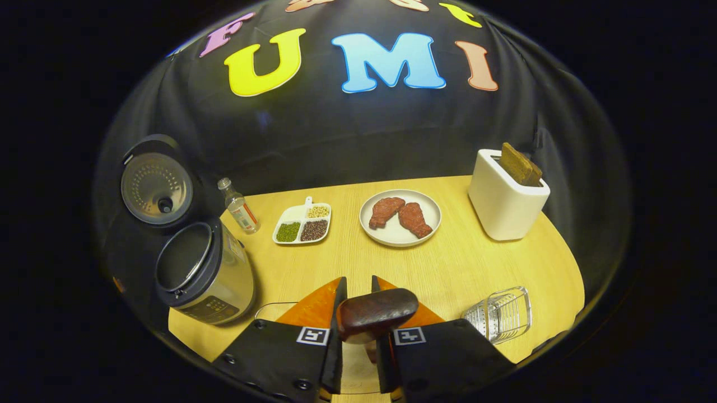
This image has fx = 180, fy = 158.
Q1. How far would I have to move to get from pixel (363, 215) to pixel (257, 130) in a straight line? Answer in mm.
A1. 504 mm

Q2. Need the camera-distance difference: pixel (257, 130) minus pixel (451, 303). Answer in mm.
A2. 272 mm

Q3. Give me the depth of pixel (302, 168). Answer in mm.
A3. 628 mm

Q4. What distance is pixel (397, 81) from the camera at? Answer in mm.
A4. 447 mm

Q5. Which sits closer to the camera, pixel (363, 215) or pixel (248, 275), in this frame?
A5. Pixel (248, 275)

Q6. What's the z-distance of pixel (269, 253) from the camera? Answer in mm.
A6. 410 mm

